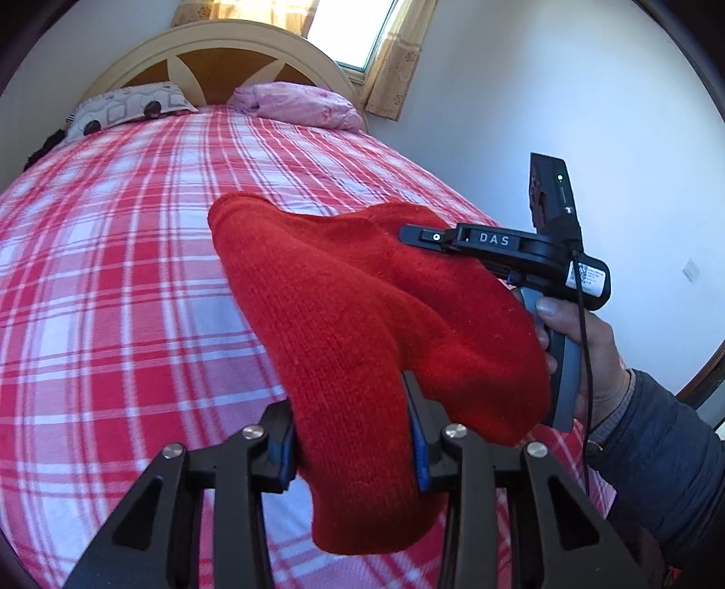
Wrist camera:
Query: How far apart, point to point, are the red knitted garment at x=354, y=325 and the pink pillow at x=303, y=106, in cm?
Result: Best guess: 121.7 cm.
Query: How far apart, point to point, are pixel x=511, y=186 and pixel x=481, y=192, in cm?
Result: Best guess: 23.0 cm.
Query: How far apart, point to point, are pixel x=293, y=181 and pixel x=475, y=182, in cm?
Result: Best guess: 158.8 cm.
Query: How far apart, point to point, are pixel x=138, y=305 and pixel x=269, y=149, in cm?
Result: Best guess: 54.6 cm.
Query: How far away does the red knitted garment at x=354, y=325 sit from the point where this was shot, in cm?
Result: Depth: 10.2 cm.
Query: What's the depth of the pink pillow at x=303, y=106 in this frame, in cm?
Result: That's 93.2 cm.
